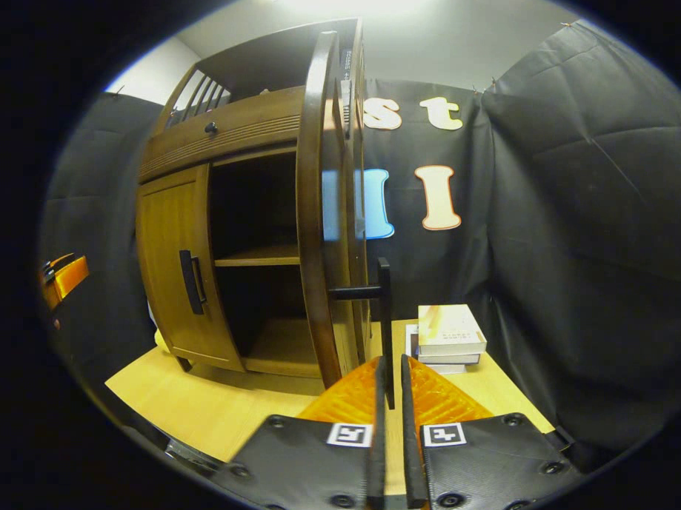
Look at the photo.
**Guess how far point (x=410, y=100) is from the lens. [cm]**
Approx. 94.2cm.

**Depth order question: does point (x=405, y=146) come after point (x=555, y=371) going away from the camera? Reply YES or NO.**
YES.

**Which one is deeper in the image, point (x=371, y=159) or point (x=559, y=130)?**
Point (x=371, y=159).

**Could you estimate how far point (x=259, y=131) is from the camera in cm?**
Approx. 36.7cm.

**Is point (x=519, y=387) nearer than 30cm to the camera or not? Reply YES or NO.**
NO.

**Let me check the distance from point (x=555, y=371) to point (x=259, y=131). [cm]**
Approx. 104.7cm.

